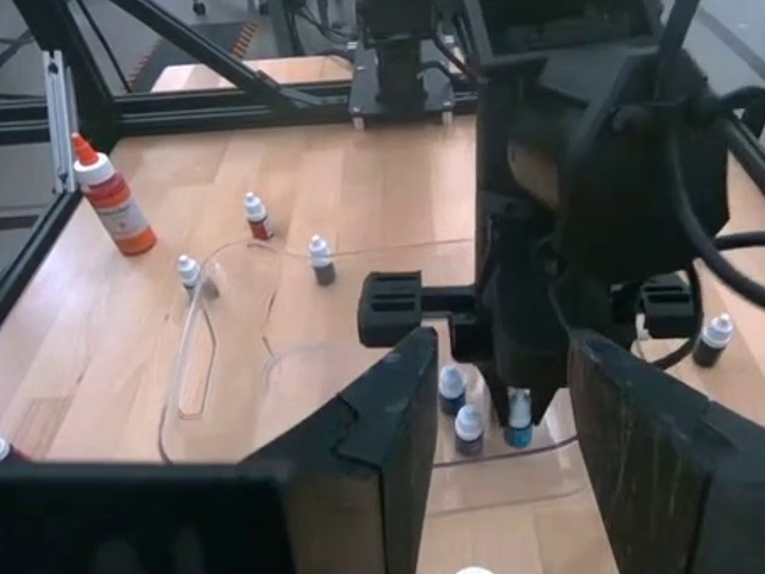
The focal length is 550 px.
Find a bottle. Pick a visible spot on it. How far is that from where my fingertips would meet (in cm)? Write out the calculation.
Where the fingertips would meet: at (505, 372), depth ≈ 10.9 cm
Bottle: at (105, 190), depth ≈ 46.8 cm
Ahead = object depth - fingertip depth = 46.8 - 10.9 = 35.9 cm
Right of the fingertips ≈ -30.7 cm
Down from the fingertips ≈ -9.4 cm
Total distance = sqrt(ahead^2 + right^2 + down^2) = sqrt(35.9^2 + (-30.7)^2 + (-9.4)^2) = 48.2 cm
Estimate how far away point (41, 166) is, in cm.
216.9
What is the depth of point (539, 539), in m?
0.332
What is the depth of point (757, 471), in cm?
5.6
